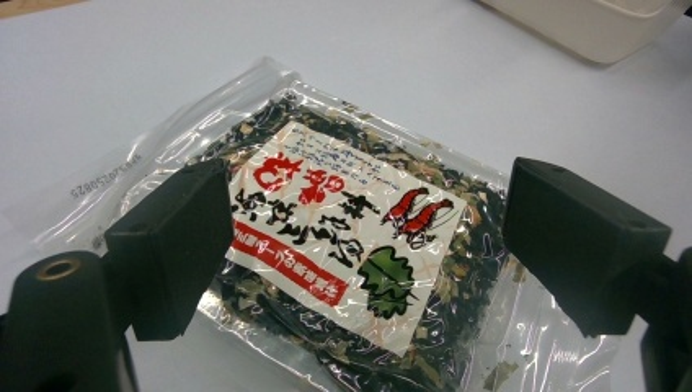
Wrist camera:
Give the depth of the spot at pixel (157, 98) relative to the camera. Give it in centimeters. 25 cm
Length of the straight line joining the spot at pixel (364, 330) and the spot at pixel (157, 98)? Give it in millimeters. 212 mm
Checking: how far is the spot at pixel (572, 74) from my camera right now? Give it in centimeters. 33 cm
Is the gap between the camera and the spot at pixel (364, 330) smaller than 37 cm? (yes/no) yes
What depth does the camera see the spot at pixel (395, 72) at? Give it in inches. 12 in
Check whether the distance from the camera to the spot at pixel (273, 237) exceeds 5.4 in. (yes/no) yes
